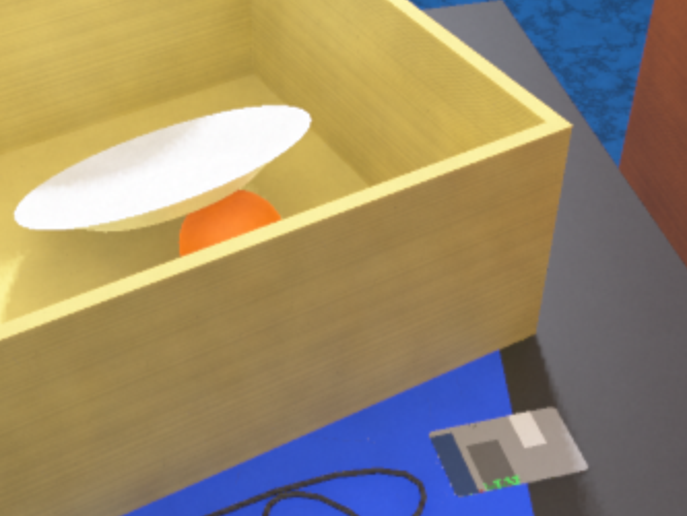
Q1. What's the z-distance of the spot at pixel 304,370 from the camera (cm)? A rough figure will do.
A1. 72

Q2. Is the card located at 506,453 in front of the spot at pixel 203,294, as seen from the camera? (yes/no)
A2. no

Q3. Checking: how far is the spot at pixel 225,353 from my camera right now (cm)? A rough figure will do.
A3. 67

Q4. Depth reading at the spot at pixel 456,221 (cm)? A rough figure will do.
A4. 71

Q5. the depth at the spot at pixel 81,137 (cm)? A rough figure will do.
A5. 100

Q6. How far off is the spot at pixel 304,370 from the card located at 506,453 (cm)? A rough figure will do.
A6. 14

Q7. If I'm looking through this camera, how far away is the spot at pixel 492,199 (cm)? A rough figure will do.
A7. 72

